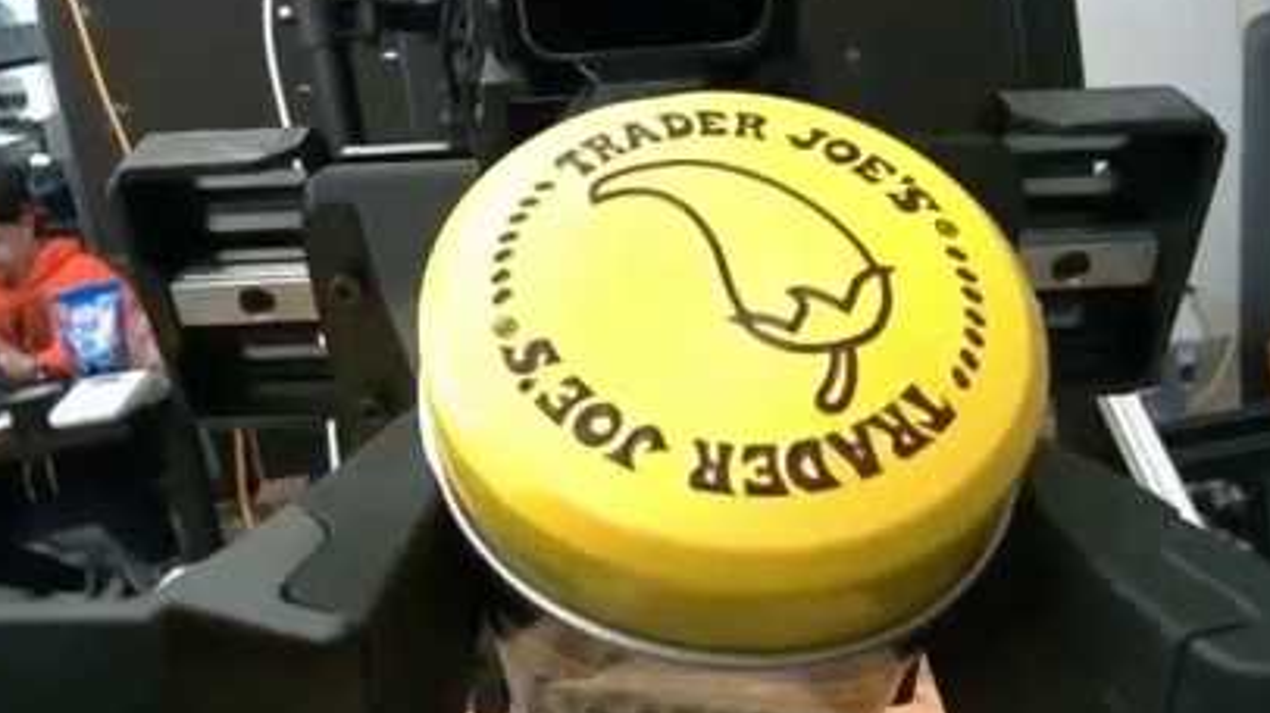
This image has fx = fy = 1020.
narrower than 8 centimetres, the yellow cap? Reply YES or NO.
YES.

